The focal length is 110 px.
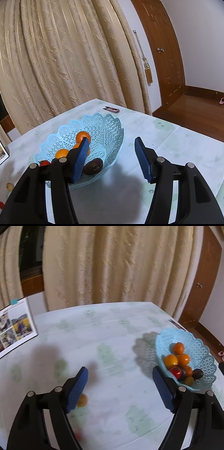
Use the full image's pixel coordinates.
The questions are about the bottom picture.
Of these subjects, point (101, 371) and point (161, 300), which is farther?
point (161, 300)

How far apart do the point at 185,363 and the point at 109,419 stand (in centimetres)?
23.7

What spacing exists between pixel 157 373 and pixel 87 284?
0.682m

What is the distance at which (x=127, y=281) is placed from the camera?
59.6 cm

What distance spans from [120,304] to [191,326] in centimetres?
210.4

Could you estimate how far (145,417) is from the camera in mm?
158

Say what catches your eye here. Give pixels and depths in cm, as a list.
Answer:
- red tomato [176, 371]: 18.5 cm
- small yellow fruit [81, 400]: 16.7 cm
- light-blue basket [205, 353]: 23.9 cm
- dark fruit [197, 373]: 20.0 cm

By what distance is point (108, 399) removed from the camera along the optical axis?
0.189 metres

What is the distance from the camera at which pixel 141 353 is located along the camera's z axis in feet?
0.949

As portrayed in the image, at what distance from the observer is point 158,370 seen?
0.094 meters

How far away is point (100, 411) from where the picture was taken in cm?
16.9

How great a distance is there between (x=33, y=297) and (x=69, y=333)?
496 mm

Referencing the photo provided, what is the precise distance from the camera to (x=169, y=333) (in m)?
0.297

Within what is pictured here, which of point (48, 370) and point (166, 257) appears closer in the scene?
point (48, 370)

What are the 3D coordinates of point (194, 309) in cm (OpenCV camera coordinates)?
(145.6, -52.7, 141.8)

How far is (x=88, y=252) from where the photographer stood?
46.2 cm

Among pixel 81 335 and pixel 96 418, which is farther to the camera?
pixel 81 335

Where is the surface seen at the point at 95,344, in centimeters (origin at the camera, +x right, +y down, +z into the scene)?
(-4.8, 1.9, 30.1)
